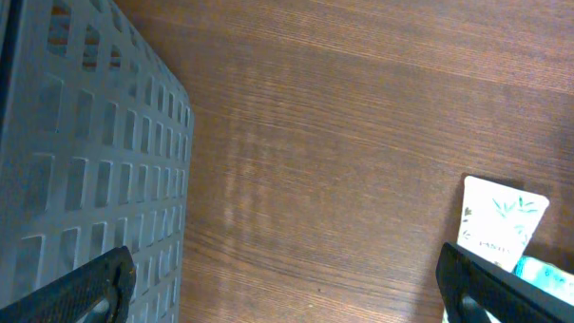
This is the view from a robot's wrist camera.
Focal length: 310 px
The distance from the camera to the grey perforated bin @ (85, 198) is 0.16m.
The sideways and vertical offset from the gripper's axis to the green packet @ (554, 280) is 0.26m to the right and 0.17m down.
The left/right displacement of the grey perforated bin @ (85, 198) relative to the tool tip is 0.11m to the left.
